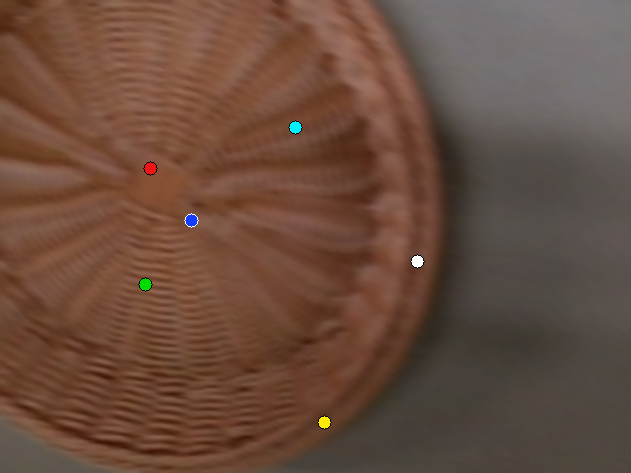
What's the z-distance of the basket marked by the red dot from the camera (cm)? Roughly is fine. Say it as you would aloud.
forty-six centimetres

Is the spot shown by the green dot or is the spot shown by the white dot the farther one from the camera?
the spot shown by the green dot

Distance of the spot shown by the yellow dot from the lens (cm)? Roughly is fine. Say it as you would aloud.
forty-three centimetres

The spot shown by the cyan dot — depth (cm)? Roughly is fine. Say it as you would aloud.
forty-four centimetres

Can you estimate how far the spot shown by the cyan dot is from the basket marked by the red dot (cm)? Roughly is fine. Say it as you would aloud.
eight centimetres

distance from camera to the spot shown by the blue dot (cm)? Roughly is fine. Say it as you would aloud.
forty-seven centimetres

